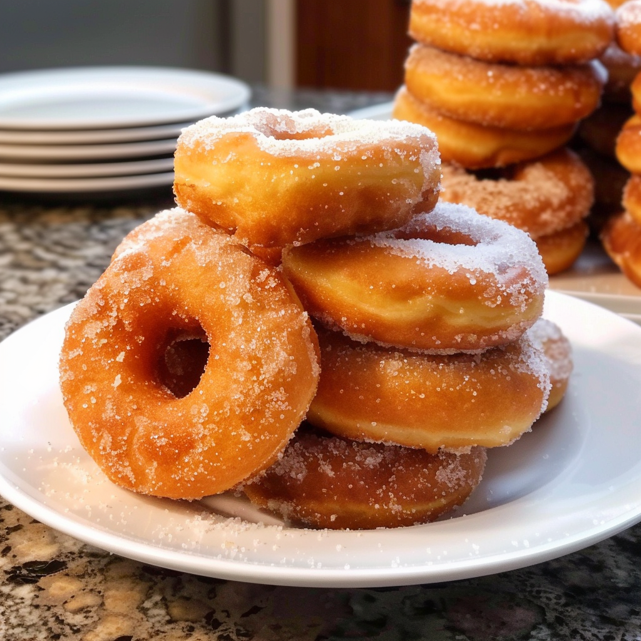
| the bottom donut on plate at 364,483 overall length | 7.6 cm |
